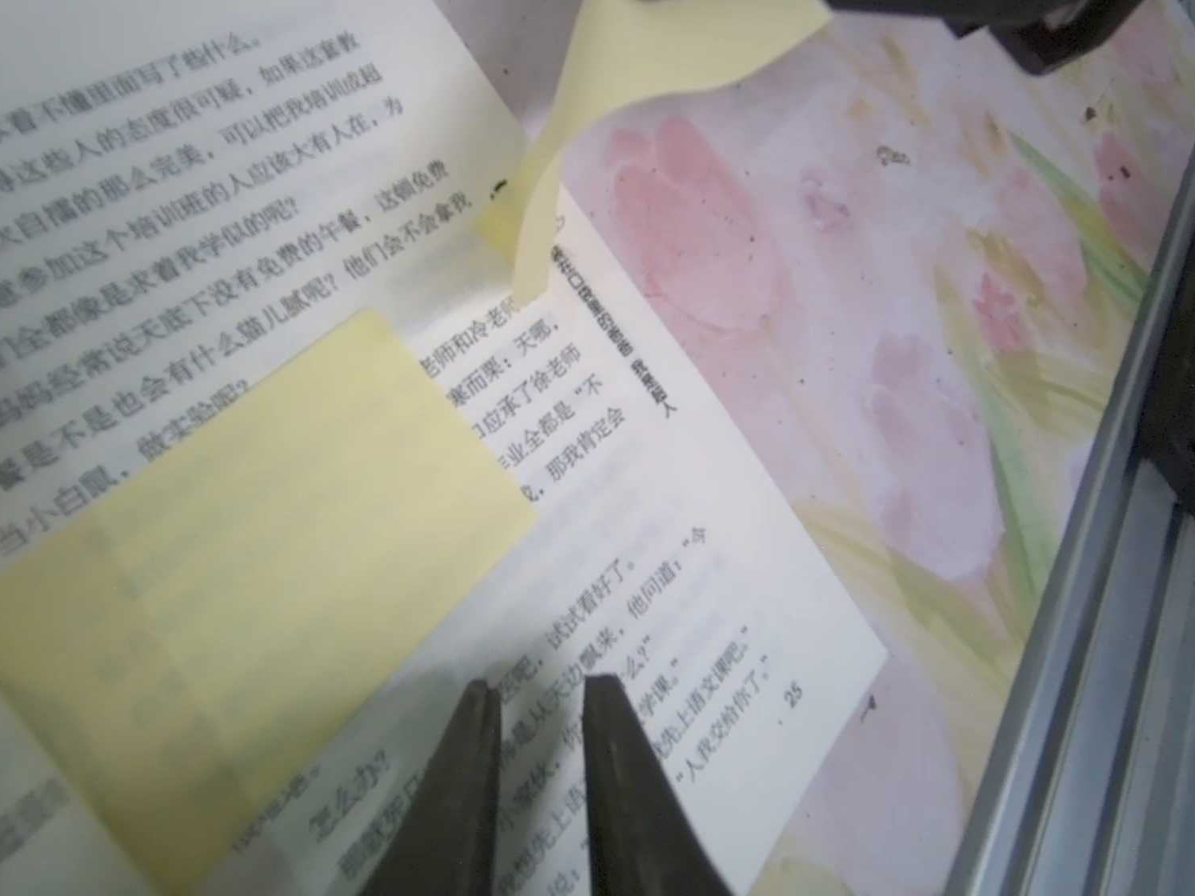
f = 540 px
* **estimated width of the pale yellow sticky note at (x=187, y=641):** 5.3 cm
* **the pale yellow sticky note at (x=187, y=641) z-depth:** 8.9 cm
